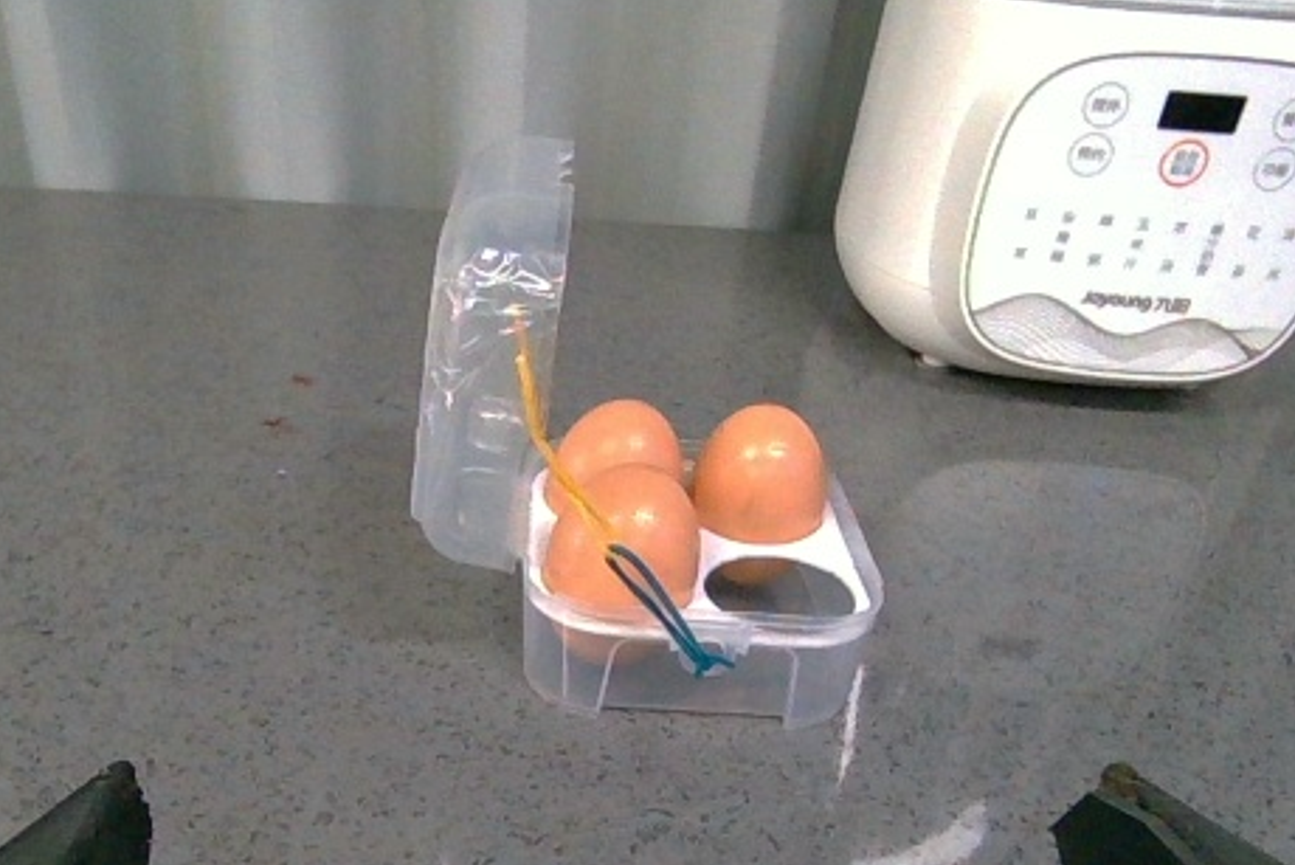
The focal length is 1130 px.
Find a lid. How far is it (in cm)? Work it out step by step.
Location: (502, 249)
Opposite edges: (430, 340), (553, 357)
Apparent span = √((553 − 430)² + (357 − 340)²) = 124 px
True span ≈ 3.0 cm
Depth = focal length × true span ÷ apparent span = 1130 × 3.0 ÷ 124 = 27.3 cm
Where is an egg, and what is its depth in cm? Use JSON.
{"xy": [623, 432], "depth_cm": 34.2}
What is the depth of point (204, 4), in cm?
69.1
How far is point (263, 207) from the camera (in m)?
0.740
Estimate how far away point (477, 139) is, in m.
0.731
